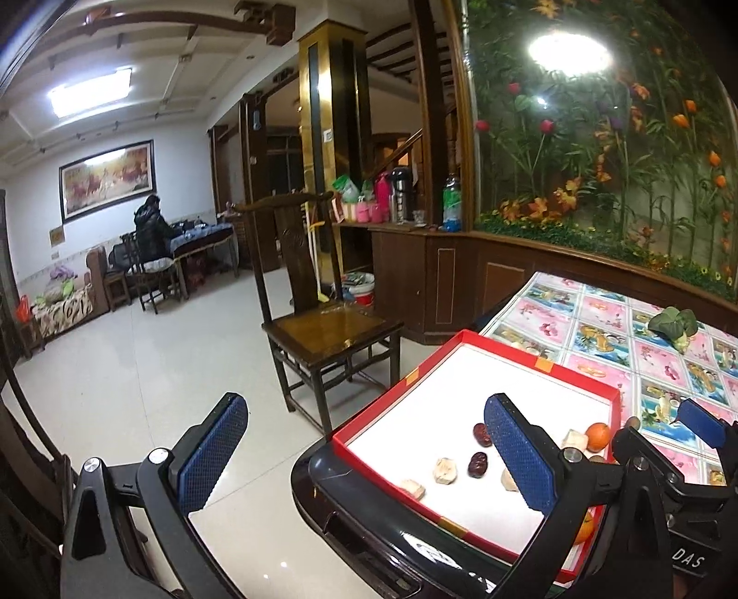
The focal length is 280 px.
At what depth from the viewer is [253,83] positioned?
7.850 feet

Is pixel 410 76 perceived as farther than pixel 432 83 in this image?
Yes

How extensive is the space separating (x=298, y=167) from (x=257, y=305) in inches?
124.88

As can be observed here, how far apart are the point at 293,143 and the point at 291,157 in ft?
1.054

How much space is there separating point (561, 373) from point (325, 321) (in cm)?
92.2

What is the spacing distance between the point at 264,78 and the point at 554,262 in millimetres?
3348

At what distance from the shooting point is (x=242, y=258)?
366.2 cm

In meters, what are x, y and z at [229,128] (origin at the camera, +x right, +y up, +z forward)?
(-2.094, 2.819, 3.339)

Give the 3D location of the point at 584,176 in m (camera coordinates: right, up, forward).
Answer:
(1.066, 0.665, 0.966)

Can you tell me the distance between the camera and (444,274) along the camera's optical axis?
1609 millimetres

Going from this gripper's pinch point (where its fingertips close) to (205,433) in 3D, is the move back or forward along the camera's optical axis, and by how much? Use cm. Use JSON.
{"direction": "back", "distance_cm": 5.7}

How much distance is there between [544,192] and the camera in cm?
115.4

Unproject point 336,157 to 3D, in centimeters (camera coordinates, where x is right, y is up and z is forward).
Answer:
(-21.8, 114.5, 188.7)

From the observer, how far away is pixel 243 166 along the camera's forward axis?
3.064 metres

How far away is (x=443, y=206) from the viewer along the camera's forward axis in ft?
5.157

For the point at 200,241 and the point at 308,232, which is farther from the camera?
the point at 200,241

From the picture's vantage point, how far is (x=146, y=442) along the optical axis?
1.049 m

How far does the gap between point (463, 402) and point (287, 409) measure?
121.8 cm

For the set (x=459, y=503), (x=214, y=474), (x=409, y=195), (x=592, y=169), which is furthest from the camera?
(x=409, y=195)

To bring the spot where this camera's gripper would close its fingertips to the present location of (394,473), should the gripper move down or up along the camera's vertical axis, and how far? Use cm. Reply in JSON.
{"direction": "down", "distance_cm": 11.3}

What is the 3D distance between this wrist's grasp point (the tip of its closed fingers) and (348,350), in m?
0.824

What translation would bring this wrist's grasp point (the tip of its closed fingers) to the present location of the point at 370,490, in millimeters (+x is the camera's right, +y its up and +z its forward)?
(4, -120, 83)

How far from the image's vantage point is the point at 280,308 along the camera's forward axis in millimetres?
2497

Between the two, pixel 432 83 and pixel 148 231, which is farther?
pixel 148 231

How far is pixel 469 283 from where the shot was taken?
5.236 ft

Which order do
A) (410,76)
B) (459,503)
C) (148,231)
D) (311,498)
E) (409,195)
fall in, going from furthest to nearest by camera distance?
(410,76), (148,231), (409,195), (311,498), (459,503)

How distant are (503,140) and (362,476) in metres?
1.633
